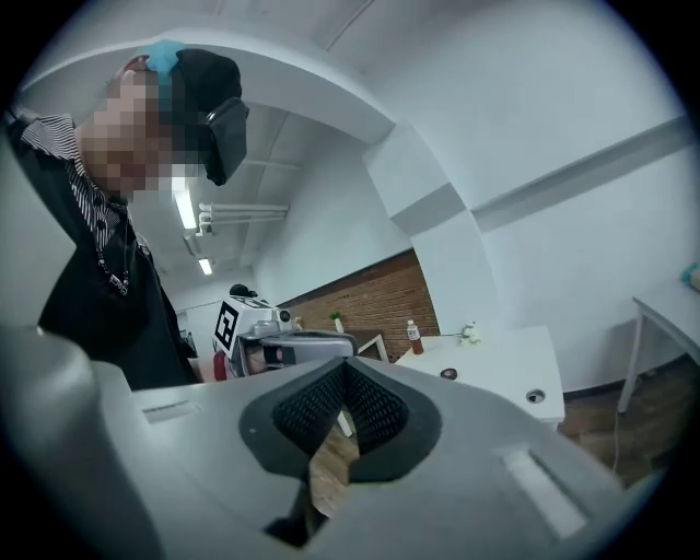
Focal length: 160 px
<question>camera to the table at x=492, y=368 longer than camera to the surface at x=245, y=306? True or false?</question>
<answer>true</answer>
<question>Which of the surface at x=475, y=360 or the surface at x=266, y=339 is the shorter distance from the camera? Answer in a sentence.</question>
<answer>Of the surface at x=475, y=360 and the surface at x=266, y=339, the camera is closer to the surface at x=266, y=339.</answer>
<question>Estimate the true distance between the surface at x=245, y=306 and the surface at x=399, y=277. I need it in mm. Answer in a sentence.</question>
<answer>Going straight from the surface at x=245, y=306 to the surface at x=399, y=277 covers 1071 millimeters.</answer>
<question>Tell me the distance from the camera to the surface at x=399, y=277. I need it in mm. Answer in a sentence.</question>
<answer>The depth of the surface at x=399, y=277 is 1138 millimeters.</answer>
